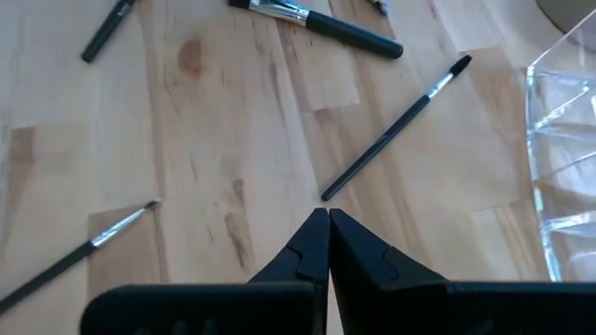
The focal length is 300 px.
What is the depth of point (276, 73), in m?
0.211
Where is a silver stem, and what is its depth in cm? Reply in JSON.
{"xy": [118, 227], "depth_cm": 16.6}
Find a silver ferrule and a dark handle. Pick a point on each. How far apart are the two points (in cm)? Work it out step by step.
Silver ferrule: pixel (291, 15), depth ≈ 22.6 cm
Dark handle: pixel (328, 26), depth ≈ 22.2 cm
Difference in the image plane ≈ 3.0 cm
Depth difference = 22.6 − 22.2 = 0.4 cm
Distance = √(difference in the image plane² + depth difference²) = √(3.0² + 0.4²) = 3.0 cm
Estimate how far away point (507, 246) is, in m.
0.179
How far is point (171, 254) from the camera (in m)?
0.164
